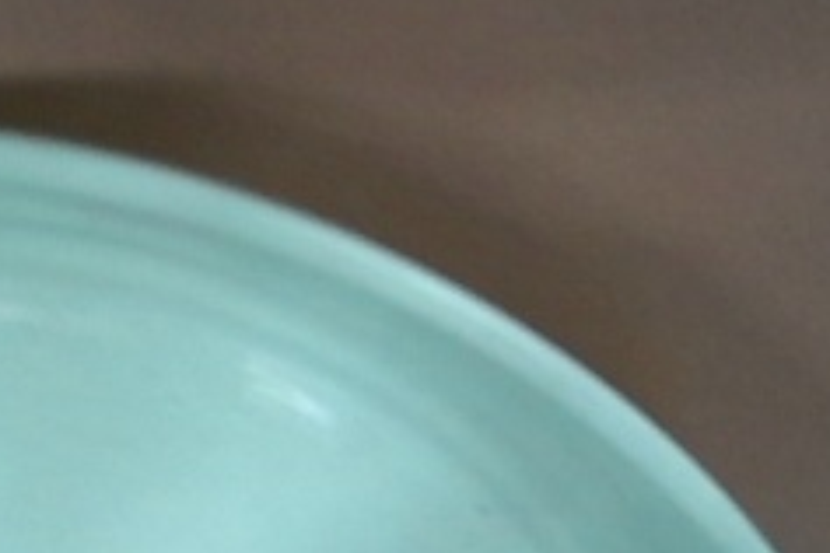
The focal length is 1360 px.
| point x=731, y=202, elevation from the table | 0cm |
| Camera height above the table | 12cm |
